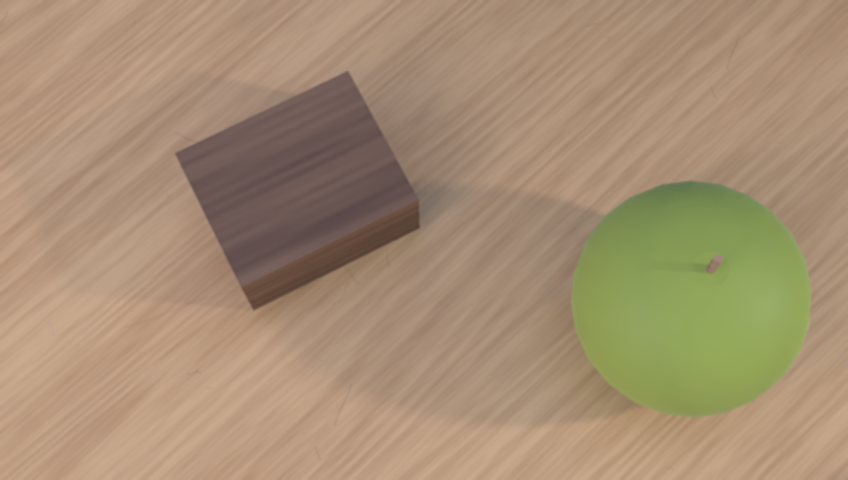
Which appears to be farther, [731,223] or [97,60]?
[97,60]

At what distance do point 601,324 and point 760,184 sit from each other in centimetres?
9.4

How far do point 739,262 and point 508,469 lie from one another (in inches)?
3.85

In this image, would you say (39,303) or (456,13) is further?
(456,13)

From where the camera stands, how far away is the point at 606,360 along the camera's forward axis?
1.212 ft

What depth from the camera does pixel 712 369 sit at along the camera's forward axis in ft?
1.163

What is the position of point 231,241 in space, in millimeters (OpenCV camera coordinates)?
(-57, 0, 392)

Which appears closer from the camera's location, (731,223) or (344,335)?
(731,223)

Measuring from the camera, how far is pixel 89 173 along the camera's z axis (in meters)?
0.429

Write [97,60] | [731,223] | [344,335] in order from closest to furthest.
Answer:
[731,223]
[344,335]
[97,60]

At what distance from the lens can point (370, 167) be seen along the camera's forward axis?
0.399m

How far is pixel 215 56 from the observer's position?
0.441 m

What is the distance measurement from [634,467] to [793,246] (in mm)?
84

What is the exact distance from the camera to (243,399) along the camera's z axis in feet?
1.335

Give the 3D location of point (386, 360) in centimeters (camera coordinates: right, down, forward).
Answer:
(-1.2, 3.7, 41.0)

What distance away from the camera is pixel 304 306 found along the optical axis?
0.415 metres

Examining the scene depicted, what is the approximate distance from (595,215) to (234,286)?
117mm

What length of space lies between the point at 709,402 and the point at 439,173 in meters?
0.118

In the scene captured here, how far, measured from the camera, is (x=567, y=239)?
421 millimetres

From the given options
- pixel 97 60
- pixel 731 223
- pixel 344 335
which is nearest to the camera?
pixel 731 223

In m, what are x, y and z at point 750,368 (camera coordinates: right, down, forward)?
(0.088, 0.035, 0.357)

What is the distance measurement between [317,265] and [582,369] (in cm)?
8.8

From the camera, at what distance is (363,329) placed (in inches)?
16.26
